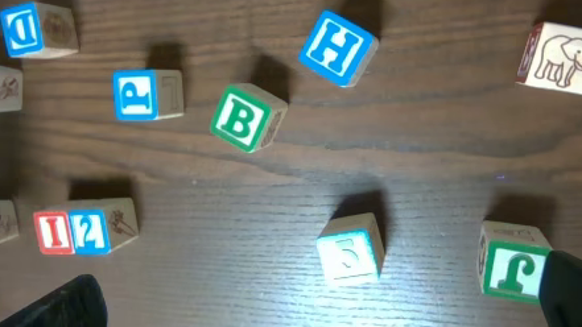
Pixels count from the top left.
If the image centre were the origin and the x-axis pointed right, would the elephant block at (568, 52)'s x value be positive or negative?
positive

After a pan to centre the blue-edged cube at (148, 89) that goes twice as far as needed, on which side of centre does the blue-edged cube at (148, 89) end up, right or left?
right

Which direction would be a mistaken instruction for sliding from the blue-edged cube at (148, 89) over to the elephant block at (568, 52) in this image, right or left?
left

